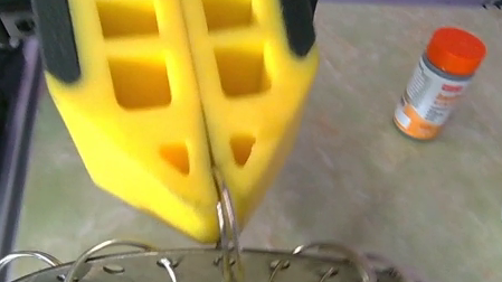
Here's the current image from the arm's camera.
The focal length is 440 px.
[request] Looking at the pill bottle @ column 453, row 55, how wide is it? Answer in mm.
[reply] It measures about 50 mm.
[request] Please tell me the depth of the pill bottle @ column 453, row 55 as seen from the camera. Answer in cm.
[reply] 39.0 cm from the camera.
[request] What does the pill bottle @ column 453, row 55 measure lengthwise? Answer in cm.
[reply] I'd put the pill bottle @ column 453, row 55 at 11.5 cm.
